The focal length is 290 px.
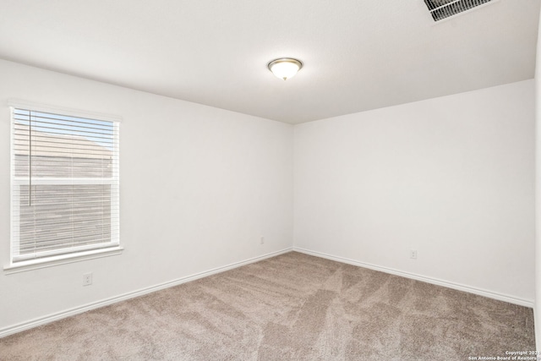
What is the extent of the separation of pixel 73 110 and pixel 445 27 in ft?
10.5

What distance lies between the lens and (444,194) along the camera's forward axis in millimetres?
3496

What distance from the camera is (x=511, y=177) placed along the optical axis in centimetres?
303

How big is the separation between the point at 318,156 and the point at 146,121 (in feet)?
8.83

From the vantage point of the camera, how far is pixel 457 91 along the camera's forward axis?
3.27 meters

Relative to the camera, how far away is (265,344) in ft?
7.50

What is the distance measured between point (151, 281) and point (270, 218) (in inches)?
81.1

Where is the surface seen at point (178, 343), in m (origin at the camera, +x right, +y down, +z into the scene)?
(-0.73, 1.29, 2.29)

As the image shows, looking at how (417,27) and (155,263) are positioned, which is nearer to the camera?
(417,27)

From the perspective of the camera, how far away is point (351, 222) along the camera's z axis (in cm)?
441

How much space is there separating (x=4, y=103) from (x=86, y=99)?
2.03ft

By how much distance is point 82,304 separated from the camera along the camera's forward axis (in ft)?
9.27

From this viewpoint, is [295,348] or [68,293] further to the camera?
[68,293]

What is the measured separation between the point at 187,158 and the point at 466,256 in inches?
139

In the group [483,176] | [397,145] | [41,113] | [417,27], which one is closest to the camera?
[417,27]

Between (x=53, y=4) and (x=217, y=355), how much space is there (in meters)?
2.51

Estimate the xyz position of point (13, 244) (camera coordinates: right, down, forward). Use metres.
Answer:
(-2.21, 0.55, 2.50)

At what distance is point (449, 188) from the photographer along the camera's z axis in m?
3.46

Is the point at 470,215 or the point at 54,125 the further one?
the point at 470,215

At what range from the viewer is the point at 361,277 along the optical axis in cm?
378

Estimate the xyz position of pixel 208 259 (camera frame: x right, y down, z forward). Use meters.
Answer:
(-0.84, 1.08, 3.92)

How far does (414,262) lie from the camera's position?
3754mm

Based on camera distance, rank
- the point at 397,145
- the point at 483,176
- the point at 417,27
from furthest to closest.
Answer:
the point at 397,145 > the point at 483,176 > the point at 417,27
